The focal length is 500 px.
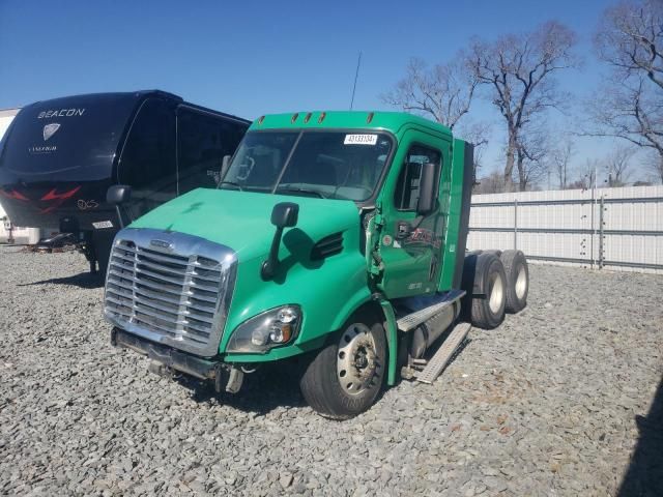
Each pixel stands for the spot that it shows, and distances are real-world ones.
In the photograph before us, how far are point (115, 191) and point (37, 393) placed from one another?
78.9 inches

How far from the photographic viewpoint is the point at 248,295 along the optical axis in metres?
3.56

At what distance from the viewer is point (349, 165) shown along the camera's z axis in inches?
183

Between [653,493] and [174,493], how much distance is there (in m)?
3.12

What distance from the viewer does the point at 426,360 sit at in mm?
5477

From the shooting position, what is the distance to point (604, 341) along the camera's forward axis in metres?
6.71

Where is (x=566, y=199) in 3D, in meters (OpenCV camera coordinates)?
(6.91, -1.45, 14.73)

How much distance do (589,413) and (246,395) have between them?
10.3 ft

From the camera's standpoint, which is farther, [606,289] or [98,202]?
[606,289]

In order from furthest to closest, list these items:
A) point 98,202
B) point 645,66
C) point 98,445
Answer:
point 645,66, point 98,202, point 98,445

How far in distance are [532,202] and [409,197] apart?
1208 centimetres

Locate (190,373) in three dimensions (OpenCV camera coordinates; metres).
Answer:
(-1.04, 0.91, 3.66)

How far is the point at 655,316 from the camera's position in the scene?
317 inches

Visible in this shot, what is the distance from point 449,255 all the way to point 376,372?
2117mm

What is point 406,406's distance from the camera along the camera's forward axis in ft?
14.9

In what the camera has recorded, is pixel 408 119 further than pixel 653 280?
No

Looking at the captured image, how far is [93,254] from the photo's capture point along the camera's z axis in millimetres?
8953

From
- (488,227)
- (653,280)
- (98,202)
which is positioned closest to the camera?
(98,202)

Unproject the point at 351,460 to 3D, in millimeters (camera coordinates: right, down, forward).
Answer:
(149, 1558, 3676)

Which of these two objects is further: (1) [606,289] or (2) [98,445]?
(1) [606,289]

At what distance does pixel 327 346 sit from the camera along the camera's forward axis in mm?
3945

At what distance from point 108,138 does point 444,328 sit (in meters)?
5.57

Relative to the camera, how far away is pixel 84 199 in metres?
7.53
